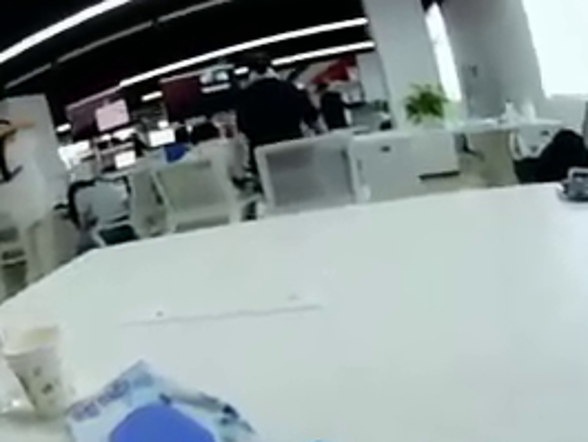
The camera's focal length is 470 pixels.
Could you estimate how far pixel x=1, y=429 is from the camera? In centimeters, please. 38.5
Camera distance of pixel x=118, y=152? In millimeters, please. 3830
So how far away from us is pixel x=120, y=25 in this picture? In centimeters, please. 508.9
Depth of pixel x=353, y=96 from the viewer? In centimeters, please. 617.2
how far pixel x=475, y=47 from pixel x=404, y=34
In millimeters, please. 899
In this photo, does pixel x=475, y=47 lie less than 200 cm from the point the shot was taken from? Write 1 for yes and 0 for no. 0
